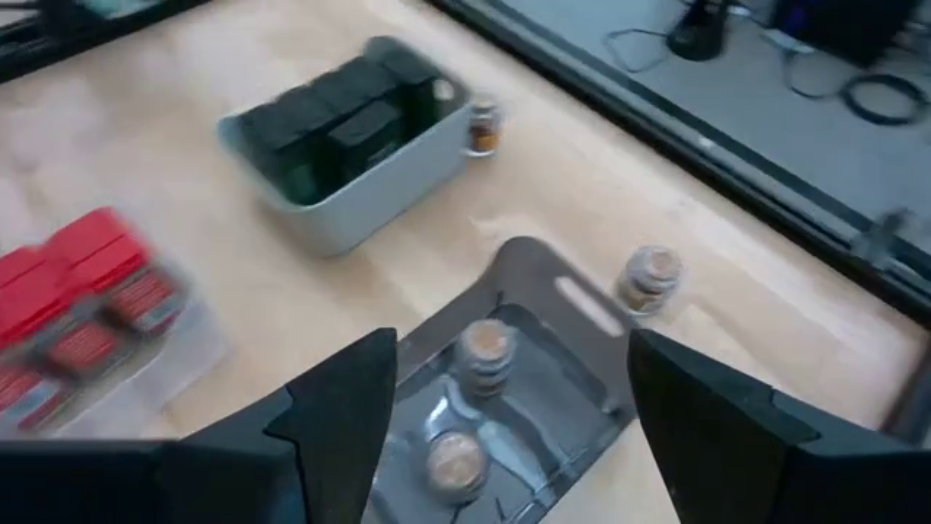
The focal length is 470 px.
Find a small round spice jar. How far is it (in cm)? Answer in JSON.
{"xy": [648, 283], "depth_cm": 35.3}
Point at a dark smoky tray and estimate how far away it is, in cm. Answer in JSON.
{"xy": [544, 427], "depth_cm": 34.4}
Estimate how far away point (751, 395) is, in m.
0.072
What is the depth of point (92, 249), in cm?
31.7
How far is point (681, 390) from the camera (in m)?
0.082
